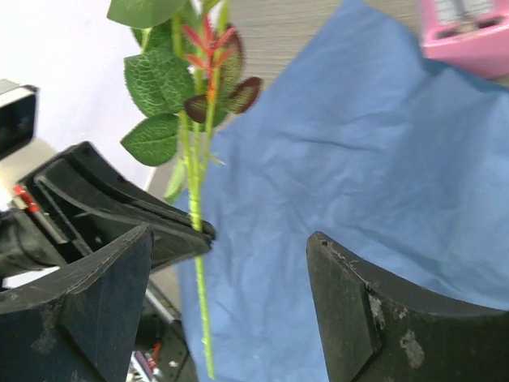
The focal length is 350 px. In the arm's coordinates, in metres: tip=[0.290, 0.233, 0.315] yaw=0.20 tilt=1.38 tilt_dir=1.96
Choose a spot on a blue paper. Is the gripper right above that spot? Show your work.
Blue paper: pixel (387, 152)
Spot straight below the gripper: (434, 301)
Error right in the picture ~ -0.014 m
Error up in the picture ~ 0.173 m
Picture right, in the arm's axes = (cos(yaw), sin(yaw)) = (cos(0.20), sin(0.20)) = (0.980, 0.199)
Picture up, in the arm's axes = (-sin(yaw), cos(yaw)) = (-0.199, 0.980)
Move = error right * picture right + error up * picture up = -0.014 * (0.980, 0.199) + 0.173 * (-0.199, 0.980) = (-0.048, 0.167) m
Goal = tip + move = (0.290, 0.233) + (-0.048, 0.167) = (0.242, 0.400) m
Length of the move = sqrt((-0.048)**2 + 0.167**2) = 0.174 m
Lined up (within 0.02 m)? 0.174 >= 0.02, so no
